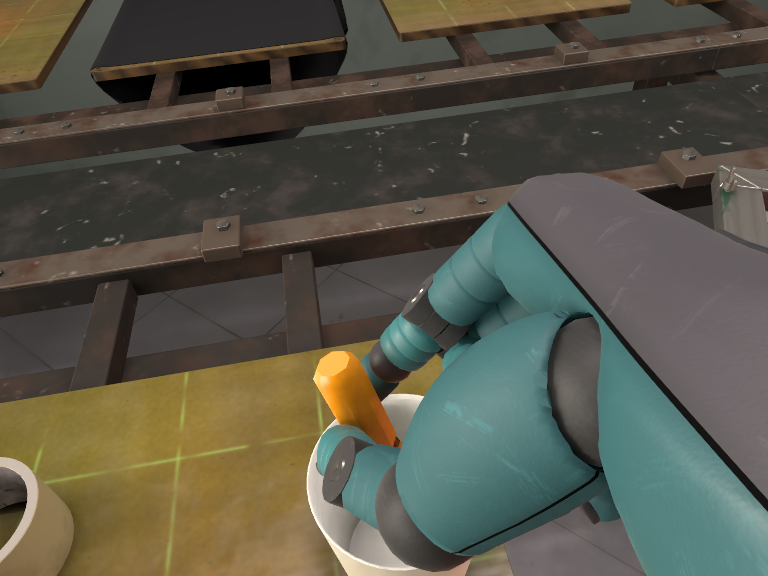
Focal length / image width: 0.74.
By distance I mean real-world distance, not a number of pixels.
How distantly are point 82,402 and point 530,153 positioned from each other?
1.876 ft

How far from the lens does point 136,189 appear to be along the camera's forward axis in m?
0.728

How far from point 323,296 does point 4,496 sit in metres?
1.507

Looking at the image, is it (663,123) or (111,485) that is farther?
(663,123)

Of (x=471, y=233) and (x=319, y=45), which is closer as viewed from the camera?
(x=471, y=233)

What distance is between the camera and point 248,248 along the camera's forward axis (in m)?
0.566

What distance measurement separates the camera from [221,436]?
410 mm

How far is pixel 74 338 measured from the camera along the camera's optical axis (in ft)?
5.942

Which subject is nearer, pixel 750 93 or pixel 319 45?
pixel 750 93

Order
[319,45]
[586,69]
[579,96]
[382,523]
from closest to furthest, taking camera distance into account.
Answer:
[382,523]
[586,69]
[319,45]
[579,96]

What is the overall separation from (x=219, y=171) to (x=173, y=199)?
7.4 centimetres

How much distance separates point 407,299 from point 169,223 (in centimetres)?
122.2

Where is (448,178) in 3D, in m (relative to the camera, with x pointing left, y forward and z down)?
(-0.079, 0.703, -0.134)

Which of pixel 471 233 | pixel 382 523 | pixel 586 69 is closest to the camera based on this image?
pixel 382 523

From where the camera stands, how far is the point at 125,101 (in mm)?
957

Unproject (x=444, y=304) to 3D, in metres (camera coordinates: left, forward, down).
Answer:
(-0.016, 0.149, 0.004)

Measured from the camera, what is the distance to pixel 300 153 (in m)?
0.765

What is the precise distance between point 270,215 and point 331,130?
189.8 centimetres

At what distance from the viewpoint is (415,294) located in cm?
16.2

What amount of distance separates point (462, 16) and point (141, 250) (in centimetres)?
68.0

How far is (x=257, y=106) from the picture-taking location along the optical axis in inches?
30.75

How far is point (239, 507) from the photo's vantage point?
1.220 feet

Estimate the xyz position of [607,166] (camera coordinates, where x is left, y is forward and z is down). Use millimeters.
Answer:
(-273, 700, -148)
